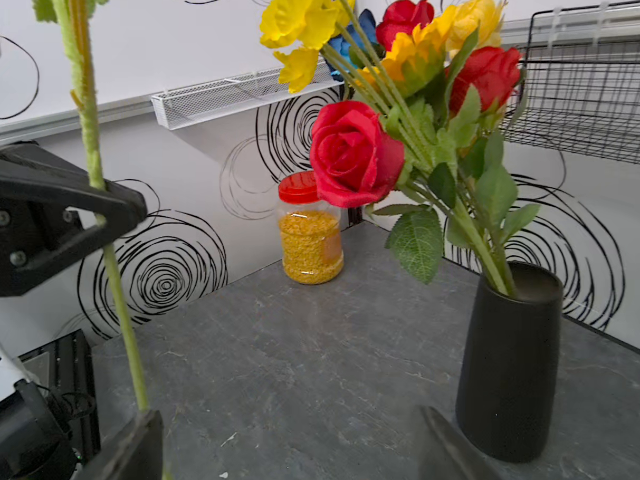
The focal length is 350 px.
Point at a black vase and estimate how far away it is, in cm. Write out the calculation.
Location: (513, 341)
Edge pixels: (496, 457), (525, 263)
Size in the image = √((525 − 496)² + (457 − 263)²) = 196 px
Physical size ≈ 20.8 cm
Distance from the camera = focal length × physical size / size in the image = 350 × 20.8 / 196 = 37.1 cm
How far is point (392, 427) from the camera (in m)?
0.47
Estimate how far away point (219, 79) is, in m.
0.73
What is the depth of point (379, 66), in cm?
24.8
